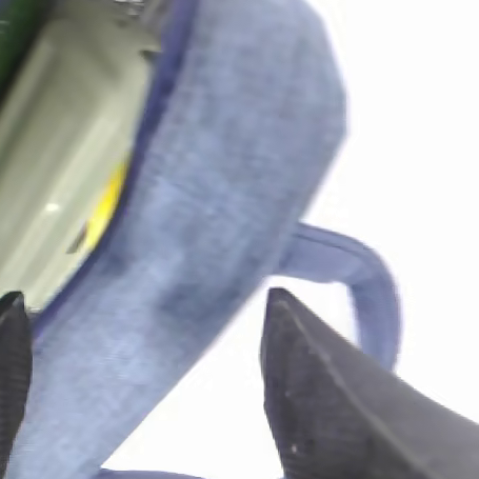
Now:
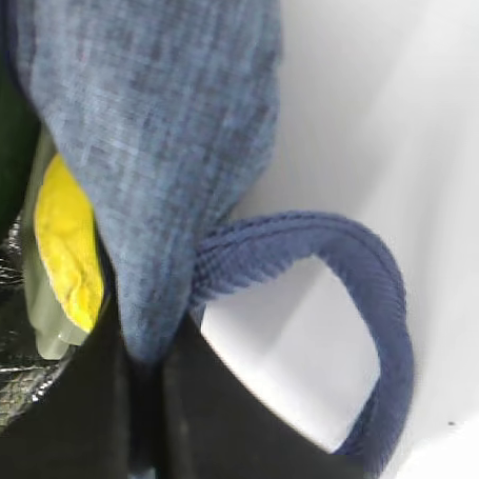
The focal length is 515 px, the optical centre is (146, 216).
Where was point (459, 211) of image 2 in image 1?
[347, 208]
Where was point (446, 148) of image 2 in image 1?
[342, 161]
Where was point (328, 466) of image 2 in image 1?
on the gripper
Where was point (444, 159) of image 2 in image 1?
[340, 169]
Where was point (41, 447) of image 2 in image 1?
on the gripper
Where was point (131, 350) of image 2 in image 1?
on the gripper
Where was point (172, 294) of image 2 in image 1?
moved
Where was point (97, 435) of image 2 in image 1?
on the gripper
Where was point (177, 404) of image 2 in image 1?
on the gripper
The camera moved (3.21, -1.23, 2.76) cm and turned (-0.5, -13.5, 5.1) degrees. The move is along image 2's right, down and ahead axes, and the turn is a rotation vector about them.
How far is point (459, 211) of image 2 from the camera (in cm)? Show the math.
In image 1: (347, 208)
Lens distortion: small
With the camera's turn undone = (347, 208) rotated by (0.5, 13.5, -5.1) degrees = (502, 176)
Parallax in x = 502 - 459 = 43 px
Pixels from centre = 502 - 146 = 356 px
Depth = (focal length · move right - pixels from centre · move ahead) / parallax = (515 · 3.21 - 356 · 2.76) / 43 = (1653.15 - 982.56) / 43 = 670.59 / 43 = 15.6 cm
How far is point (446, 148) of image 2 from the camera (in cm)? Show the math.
In image 1: (342, 161)
Lens distortion: small
With the camera's turn undone = (342, 161) rotated by (0.5, 13.5, -5.1) degrees = (491, 124)
Parallax in x = 491 - 446 = 45 px
Pixels from centre = 491 - 146 = 345 px
Depth = (focal length · move right - pixels from centre · move ahead) / parallax = (515 · 3.21 - 345 · 2.76) / 45 = (1653.15 - 952.2) / 45 = 700.95 / 45 = 15.6 cm
